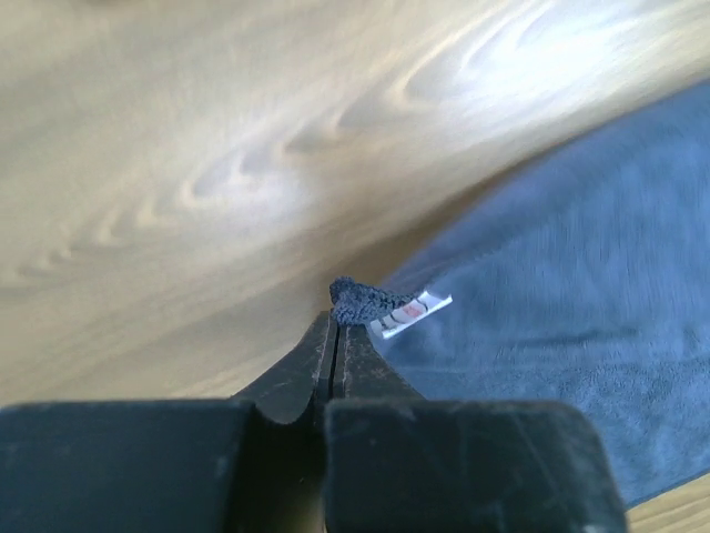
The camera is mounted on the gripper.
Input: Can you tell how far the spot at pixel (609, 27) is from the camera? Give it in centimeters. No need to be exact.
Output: 20 centimeters
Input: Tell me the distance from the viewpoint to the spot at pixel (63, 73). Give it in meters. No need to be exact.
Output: 0.19 meters
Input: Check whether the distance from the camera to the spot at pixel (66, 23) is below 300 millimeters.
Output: yes
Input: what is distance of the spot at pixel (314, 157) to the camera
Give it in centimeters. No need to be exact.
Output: 21 centimeters
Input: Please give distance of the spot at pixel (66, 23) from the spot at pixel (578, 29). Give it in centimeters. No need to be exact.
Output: 23 centimeters
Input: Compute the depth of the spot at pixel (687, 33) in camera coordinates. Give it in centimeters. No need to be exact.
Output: 21 centimeters
